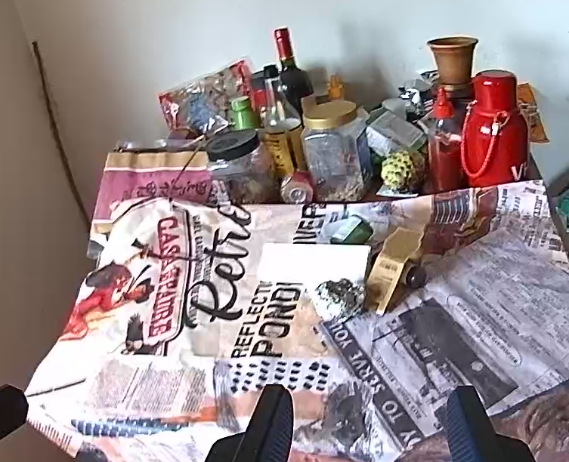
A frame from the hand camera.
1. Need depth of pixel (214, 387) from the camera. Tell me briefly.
51.1 centimeters or so.
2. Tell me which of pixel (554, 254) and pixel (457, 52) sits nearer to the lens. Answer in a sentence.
Pixel (554, 254) is in front.
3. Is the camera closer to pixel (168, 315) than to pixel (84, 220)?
yes
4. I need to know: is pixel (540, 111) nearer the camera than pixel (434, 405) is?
no
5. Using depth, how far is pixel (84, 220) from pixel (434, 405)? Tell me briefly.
Straight line: 118.5 centimeters.
